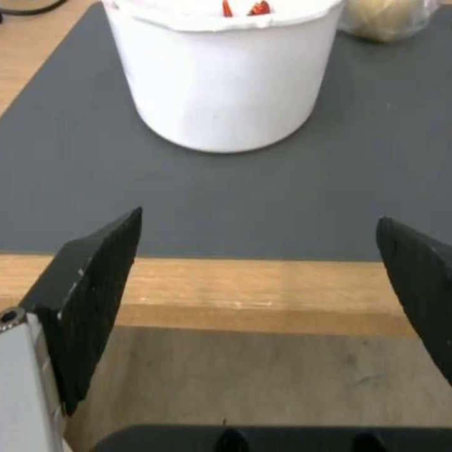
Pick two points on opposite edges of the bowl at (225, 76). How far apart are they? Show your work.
Physical size ≈ 16.2 cm
Endpoints: (125, 76), (323, 76)
Size in the image = 323 - 125 = 198 px
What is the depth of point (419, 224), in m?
0.219
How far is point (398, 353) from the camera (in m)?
0.931
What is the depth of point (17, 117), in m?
0.279
